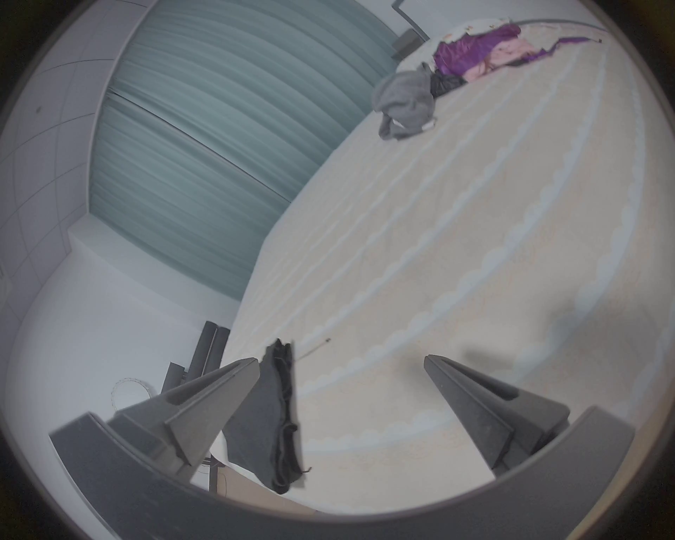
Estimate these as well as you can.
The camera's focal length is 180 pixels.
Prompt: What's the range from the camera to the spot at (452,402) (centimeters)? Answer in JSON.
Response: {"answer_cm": 6.2}

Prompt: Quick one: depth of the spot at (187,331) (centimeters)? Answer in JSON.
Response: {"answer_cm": 193.6}

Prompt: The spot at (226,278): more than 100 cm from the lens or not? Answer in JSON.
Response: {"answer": true}

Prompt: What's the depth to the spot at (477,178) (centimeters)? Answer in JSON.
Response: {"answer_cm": 16.0}

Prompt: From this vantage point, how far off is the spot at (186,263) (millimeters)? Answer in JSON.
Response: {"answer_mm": 1872}

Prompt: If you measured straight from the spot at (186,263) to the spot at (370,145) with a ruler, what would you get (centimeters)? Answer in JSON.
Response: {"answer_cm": 241.8}

